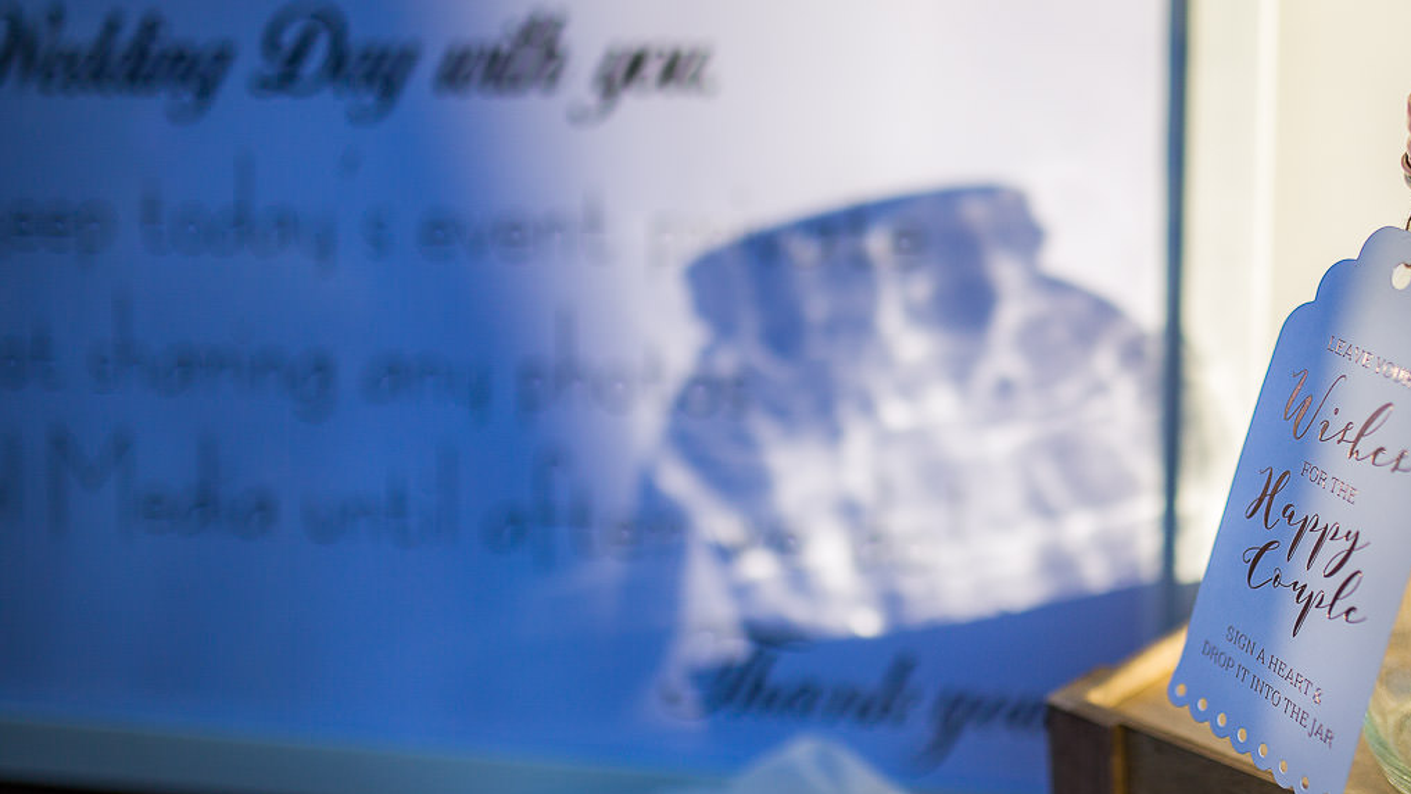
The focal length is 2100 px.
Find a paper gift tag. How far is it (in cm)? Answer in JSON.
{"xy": [1328, 514], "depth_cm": 56.4}
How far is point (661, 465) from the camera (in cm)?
86.1
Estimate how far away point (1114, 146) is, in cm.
78.2
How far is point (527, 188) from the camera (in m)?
0.850
